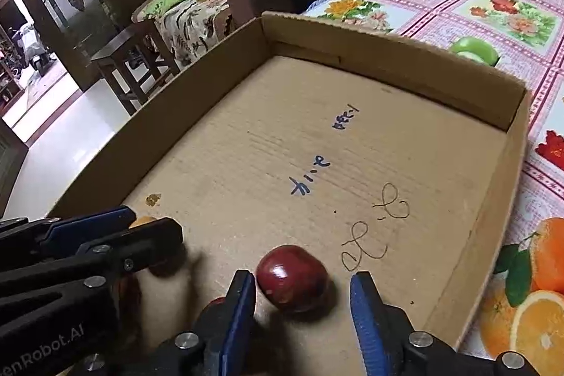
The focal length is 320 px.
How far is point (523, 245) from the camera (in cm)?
12.9
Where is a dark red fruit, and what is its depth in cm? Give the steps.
Pixel: (292, 279)
Opposite edges: (263, 257), (320, 301)
Size in pixels = sqrt((320 - 263)^2 + (301 - 257)^2) = 72 px
Real size: about 2.9 cm
Depth = focal length * real size / size in pixels = 320 * 2.9 / 72 = 12.9 cm
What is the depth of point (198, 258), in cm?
15.8
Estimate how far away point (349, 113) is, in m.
0.192
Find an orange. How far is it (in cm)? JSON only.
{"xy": [547, 333], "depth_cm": 10.4}
